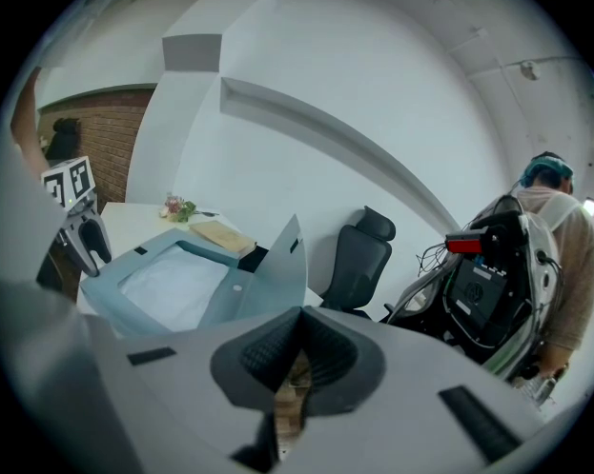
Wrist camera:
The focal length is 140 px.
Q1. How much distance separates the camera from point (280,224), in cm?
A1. 93.2cm from the camera.

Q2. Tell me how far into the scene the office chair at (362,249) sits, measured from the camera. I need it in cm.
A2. Depth: 92.4cm.

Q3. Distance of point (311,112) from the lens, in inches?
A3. Roughly 24.5in from the viewpoint.

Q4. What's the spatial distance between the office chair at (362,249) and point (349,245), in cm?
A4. I'd say 12.7cm.

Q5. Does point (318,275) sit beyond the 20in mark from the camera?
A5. yep

